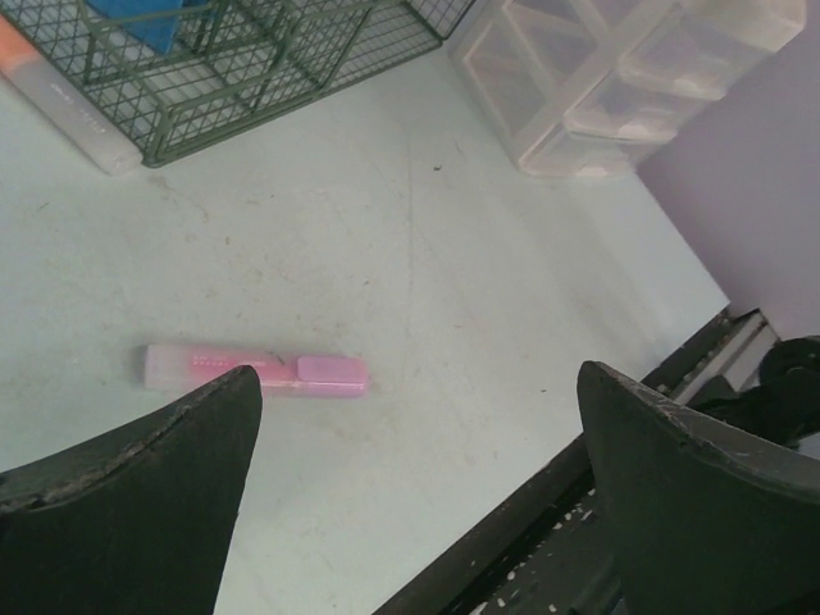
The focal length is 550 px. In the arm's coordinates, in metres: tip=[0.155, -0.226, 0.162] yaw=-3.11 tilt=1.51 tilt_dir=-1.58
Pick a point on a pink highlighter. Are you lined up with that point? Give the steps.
Pink highlighter: pixel (181, 365)
Going straight down, the gripper lands at: (239, 513)
Offset right in the picture: about -0.044 m
Offset up in the picture: about 0.059 m
Picture right, in the arm's axes = (cos(yaw), sin(yaw)) = (cos(-3.11), sin(-3.11)) = (-1.000, -0.032)
Picture up, in the arm's axes = (-sin(yaw), cos(yaw)) = (0.032, -1.000)
Move = offset right * picture right + offset up * picture up = -0.044 * (-1.000, -0.032) + 0.059 * (0.032, -1.000) = (0.046, -0.058) m
Target = tip + move = (0.155, -0.226) + (0.046, -0.058) = (0.201, -0.284) m
Length of the move = sqrt(0.046^2 + (-0.058)^2) = 0.074 m
Lined up (within 0.02 m)? 0.074 >= 0.02, so no
